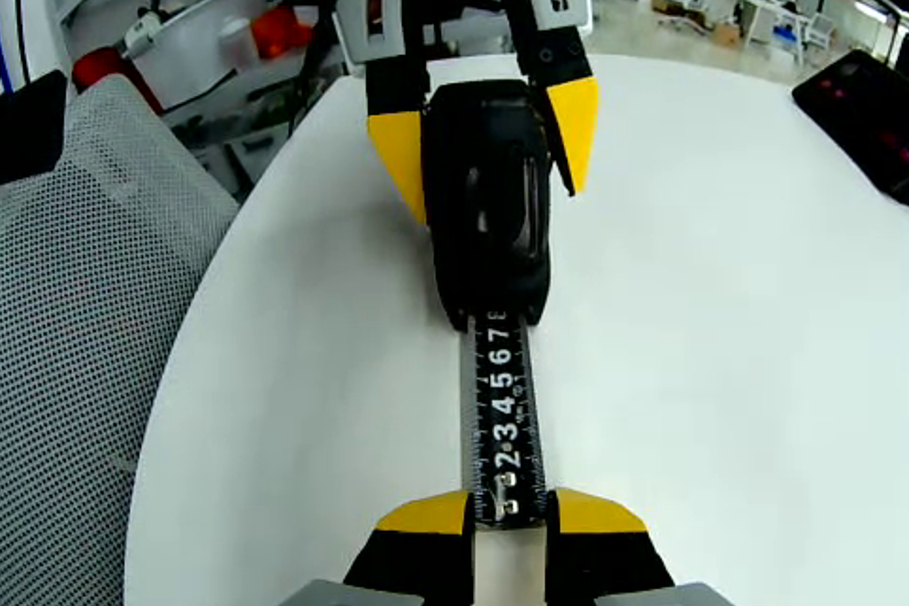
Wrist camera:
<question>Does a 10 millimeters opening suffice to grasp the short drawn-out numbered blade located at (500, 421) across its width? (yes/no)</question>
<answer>no</answer>
